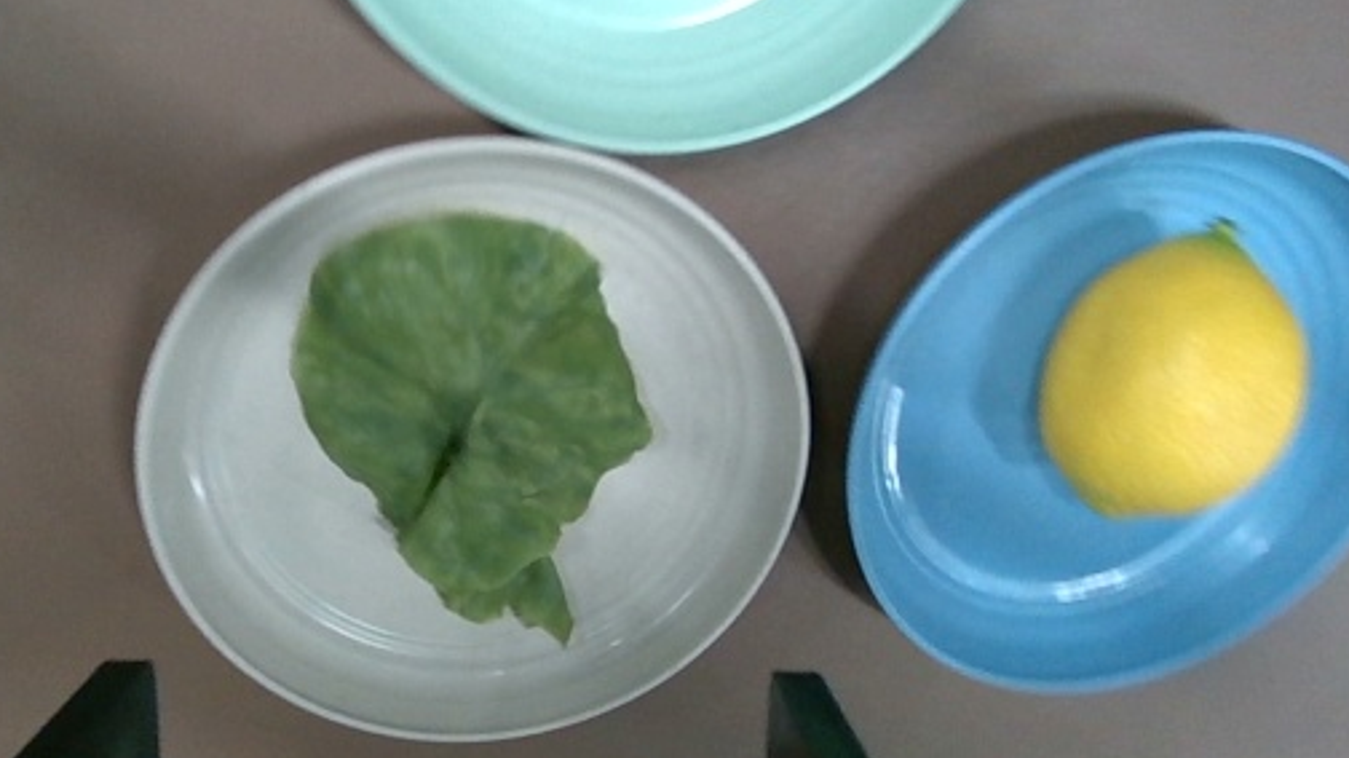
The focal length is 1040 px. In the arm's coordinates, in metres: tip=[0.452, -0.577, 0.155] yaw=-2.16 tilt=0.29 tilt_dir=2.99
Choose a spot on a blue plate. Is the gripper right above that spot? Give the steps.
Blue plate: pixel (1031, 590)
Where the gripper would land: (431, 379)
Gap right in the image ≈ 0.206 m
Gap up in the image ≈ -0.099 m
Image right, in the arm's axes = (cos(yaw), sin(yaw)) = (cos(-2.16), sin(-2.16)) = (-0.556, -0.831)
Image up, in the arm's axes = (-sin(yaw), cos(yaw)) = (0.831, -0.556)
Move = gap right × image right + gap up × image up = 0.206 × (-0.556, -0.831) + (-0.099) × (0.831, -0.556) = (-0.197, -0.116) m
Target = tip + move = (0.452, -0.577) + (-0.197, -0.116) = (0.255, -0.693) m
Distance to move = √((-0.197)² + (-0.116)²) = 0.229 m
Lined up (within 0.02 m)? 0.229 ≥ 0.02, so no
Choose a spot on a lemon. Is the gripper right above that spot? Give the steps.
Lemon: pixel (1173, 381)
Where the gripper would land: (431, 379)
Gap right in the image ≈ 0.211 m
Gap up in the image ≈ -0.004 m
Image right, in the arm's axes = (cos(yaw), sin(yaw)) = (cos(-2.16), sin(-2.16)) = (-0.556, -0.831)
Image up, in the arm's axes = (-sin(yaw), cos(yaw)) = (0.831, -0.556)
Move = gap right × image right + gap up × image up = 0.211 × (-0.556, -0.831) + (-0.004) × (0.831, -0.556) = (-0.121, -0.173) m
Target = tip + move = (0.452, -0.577) + (-0.121, -0.173) = (0.331, -0.750) m
Distance to move = √((-0.121)² + (-0.173)²) = 0.211 m
Lined up (within 0.02 m)? 0.211 ≥ 0.02, so no
